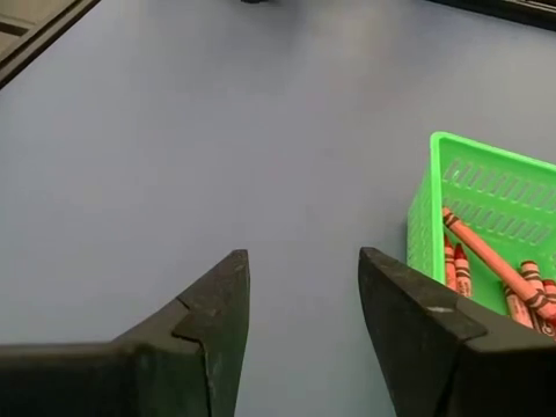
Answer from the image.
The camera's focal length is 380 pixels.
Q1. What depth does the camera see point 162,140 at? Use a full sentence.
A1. Point 162,140 appears at a camera distance of 252 millimetres.

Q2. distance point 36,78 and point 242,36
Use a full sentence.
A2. From point 36,78 to point 242,36 it is 177 millimetres.

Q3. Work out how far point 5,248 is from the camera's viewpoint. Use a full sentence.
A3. The depth of point 5,248 is 188 millimetres.

